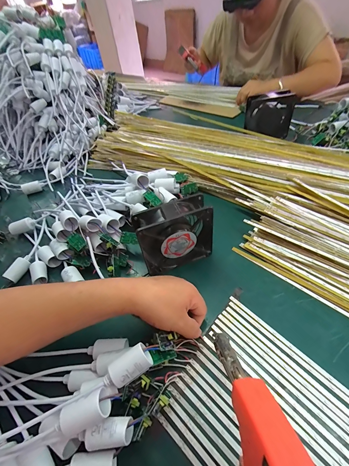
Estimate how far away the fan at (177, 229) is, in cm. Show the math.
Endpoints: (138, 243), (213, 217)
Physical size ~ 13.2 cm
Apparent size = sqrt((213 - 138)**2 + (243 - 217)**2) = 79 px
Focal length ~ 230 px
Depth = focal length * physical size / apparent size = 230 * 13.2 / 79 = 38.4 cm
